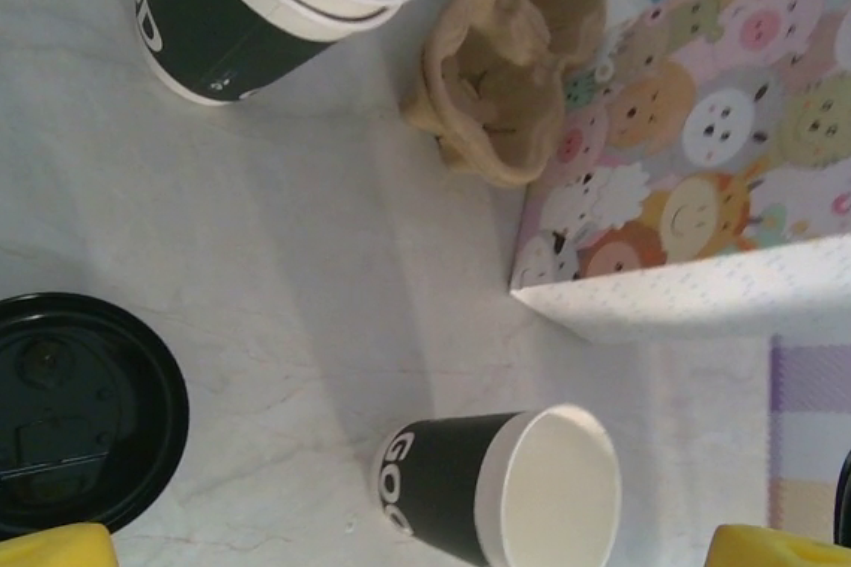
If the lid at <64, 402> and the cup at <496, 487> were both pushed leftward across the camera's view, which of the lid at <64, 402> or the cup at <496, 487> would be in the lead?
the lid
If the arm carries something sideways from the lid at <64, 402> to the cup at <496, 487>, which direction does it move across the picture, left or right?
right
